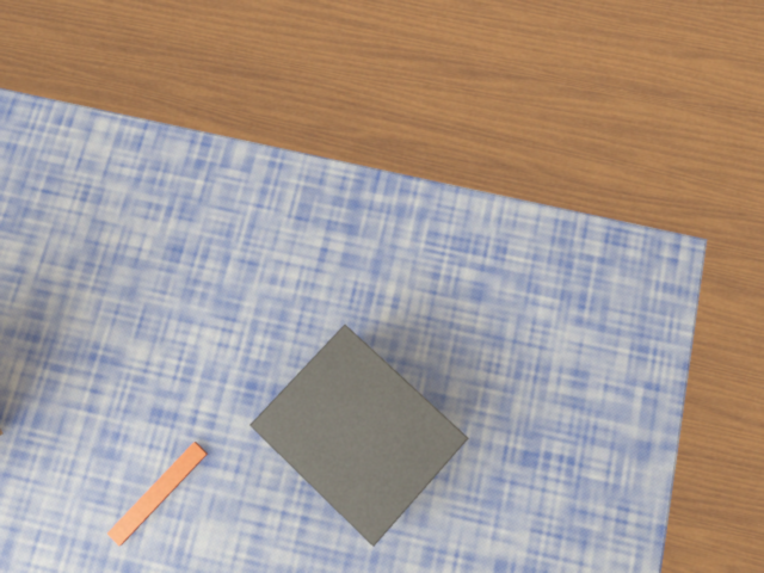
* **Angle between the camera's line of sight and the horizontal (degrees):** 78
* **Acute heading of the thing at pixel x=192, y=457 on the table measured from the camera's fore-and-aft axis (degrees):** 46
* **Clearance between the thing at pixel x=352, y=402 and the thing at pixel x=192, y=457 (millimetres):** 38
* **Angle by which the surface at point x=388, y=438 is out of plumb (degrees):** 90
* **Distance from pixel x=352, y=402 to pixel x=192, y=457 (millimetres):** 111
